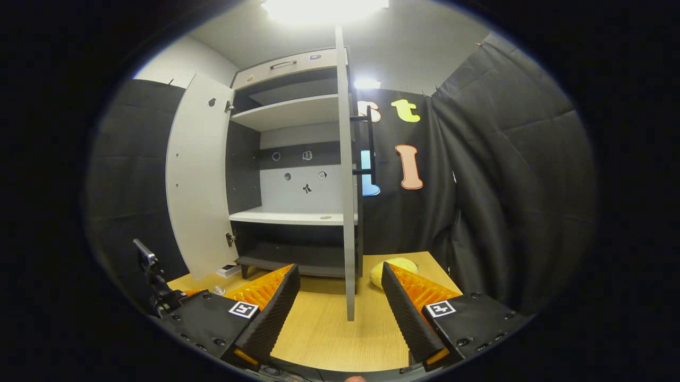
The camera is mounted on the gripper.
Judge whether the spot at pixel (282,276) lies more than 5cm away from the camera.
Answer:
yes
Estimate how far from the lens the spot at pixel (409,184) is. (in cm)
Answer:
93.0cm or so.
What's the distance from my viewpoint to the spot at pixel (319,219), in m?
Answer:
0.530m.
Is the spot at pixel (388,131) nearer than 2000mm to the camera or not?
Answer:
yes
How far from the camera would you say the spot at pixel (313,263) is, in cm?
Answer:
Depth: 61.2cm.
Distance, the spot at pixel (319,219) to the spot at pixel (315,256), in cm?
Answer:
approx 26.4cm
